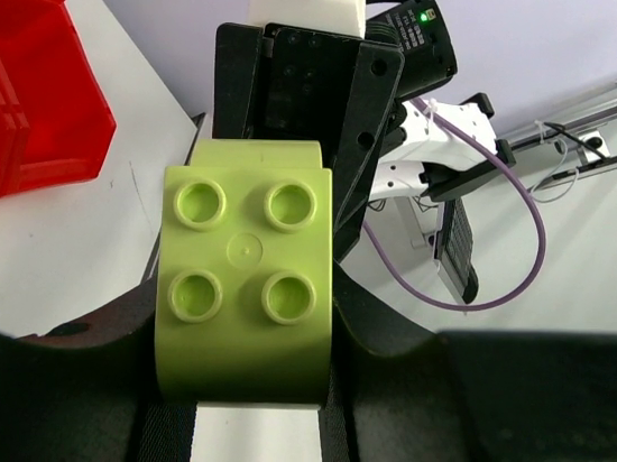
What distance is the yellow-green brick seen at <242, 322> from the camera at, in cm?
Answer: approx. 8.2 cm
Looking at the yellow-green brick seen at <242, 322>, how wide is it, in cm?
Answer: approx. 3.2 cm
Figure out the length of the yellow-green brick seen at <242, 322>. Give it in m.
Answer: approx. 0.057 m
